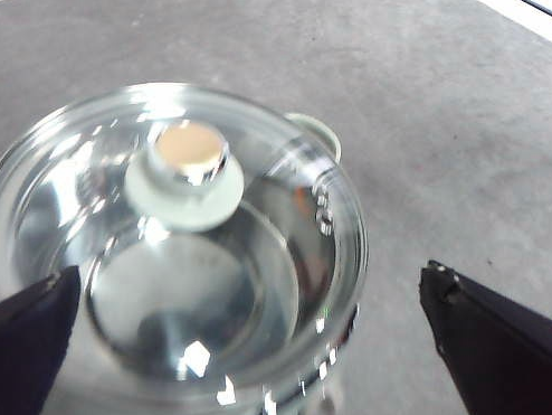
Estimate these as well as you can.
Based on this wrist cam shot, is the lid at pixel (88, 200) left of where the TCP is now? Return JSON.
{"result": true}
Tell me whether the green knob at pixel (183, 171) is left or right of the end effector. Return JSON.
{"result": "left"}
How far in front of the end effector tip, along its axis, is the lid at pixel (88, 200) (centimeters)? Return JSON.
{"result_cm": 24.3}
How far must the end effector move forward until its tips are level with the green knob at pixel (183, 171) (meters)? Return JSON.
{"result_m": 0.150}
